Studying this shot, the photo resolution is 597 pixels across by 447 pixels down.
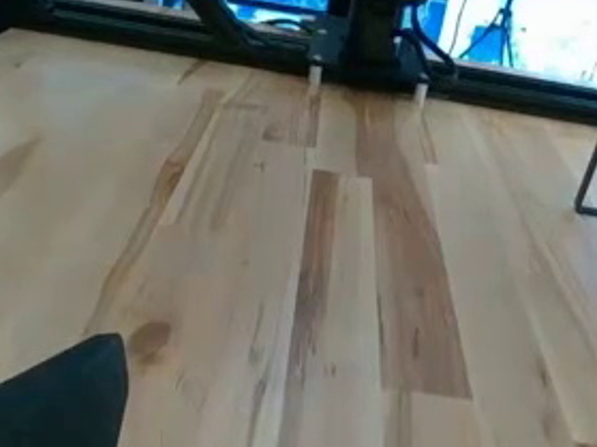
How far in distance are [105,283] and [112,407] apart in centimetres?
27.3

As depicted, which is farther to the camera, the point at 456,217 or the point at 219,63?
the point at 219,63

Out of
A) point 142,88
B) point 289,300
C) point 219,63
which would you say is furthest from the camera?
point 219,63

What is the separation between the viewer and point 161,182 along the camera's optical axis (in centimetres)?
47.0

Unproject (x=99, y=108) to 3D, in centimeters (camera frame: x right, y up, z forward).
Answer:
(-15.8, 9.2, 56.5)

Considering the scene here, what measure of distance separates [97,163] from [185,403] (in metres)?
0.24

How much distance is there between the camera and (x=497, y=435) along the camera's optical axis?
30.4 centimetres

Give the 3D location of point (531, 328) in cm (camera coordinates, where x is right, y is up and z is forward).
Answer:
(13.1, -5.9, 38.1)

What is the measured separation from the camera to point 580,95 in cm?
74.7

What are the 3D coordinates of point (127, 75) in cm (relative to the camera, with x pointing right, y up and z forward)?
(-15.4, 13.3, 64.2)

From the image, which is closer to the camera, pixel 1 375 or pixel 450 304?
pixel 1 375

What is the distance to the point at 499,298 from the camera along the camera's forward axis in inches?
15.85

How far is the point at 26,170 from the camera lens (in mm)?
457

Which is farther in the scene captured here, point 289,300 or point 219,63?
point 219,63

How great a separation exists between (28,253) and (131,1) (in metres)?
0.51

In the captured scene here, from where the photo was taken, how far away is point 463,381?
1.088 feet

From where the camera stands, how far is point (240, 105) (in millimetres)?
619

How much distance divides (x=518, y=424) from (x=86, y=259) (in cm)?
23.7

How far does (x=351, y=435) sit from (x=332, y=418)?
0.48 inches

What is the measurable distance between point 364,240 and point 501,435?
16.7cm

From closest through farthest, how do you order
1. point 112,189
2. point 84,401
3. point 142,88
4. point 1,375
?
point 84,401 → point 1,375 → point 112,189 → point 142,88

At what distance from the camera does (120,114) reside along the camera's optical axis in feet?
1.85

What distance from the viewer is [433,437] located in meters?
0.30
